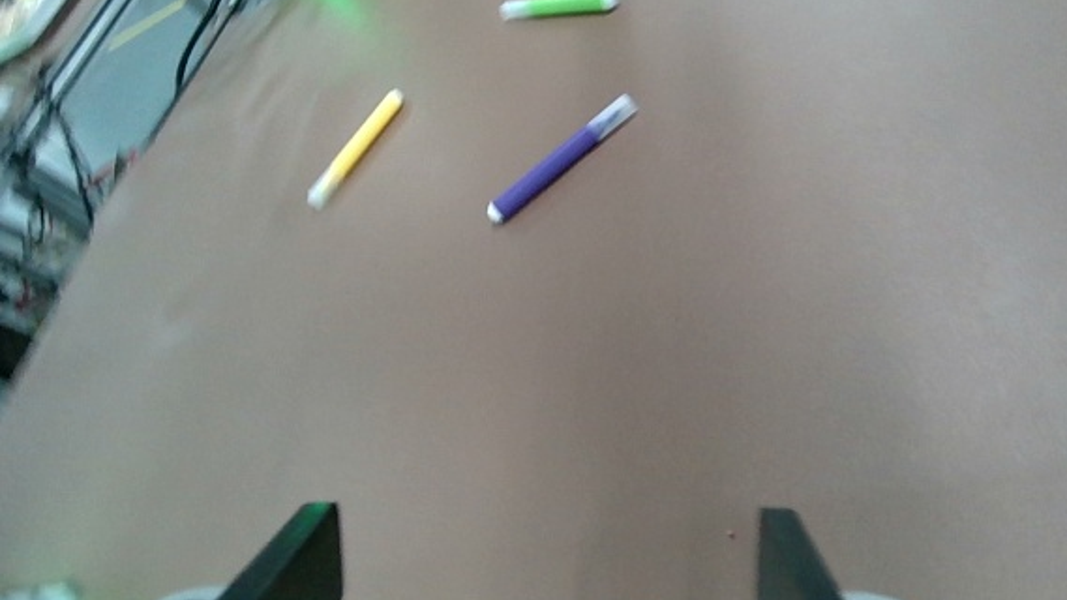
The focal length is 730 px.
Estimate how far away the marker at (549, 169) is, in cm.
53.2
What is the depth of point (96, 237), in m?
0.885
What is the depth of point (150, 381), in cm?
64.1
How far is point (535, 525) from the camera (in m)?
0.382
